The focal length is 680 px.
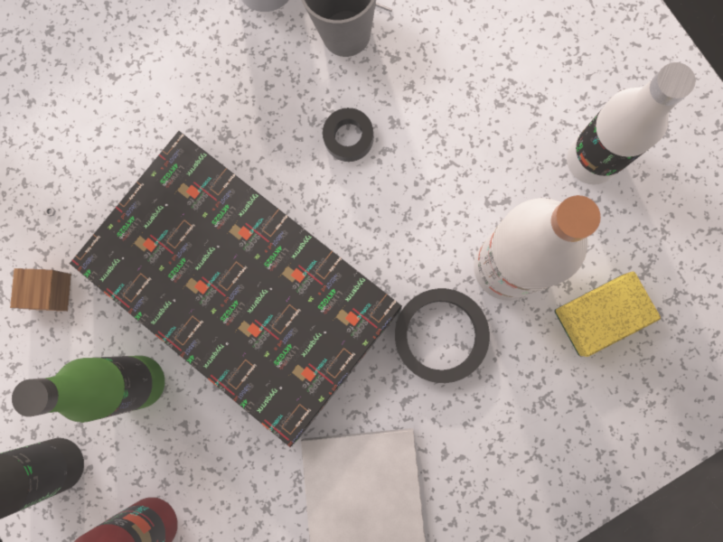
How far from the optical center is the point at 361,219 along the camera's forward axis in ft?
2.550

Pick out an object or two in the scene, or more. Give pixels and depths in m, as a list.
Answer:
- bottle (536, 247): 0.532 m
- sponge (607, 314): 0.719 m

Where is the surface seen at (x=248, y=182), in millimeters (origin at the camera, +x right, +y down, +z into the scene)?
(-131, -104, 789)

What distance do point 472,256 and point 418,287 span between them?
70 millimetres

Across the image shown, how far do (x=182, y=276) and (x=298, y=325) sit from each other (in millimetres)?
136

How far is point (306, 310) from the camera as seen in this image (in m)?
0.711

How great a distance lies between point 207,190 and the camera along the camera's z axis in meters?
0.731

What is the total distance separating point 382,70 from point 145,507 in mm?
554

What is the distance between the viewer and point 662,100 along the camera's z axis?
0.550 m

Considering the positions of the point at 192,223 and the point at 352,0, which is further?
the point at 352,0

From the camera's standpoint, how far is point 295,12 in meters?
0.809

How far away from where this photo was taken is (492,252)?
0.617 meters

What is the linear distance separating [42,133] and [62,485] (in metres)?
0.409

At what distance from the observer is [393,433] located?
0.730 metres

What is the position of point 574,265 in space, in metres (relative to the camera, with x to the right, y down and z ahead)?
(0.176, -0.005, 0.558)

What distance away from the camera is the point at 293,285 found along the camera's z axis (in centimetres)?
71.5

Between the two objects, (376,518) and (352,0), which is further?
(352,0)
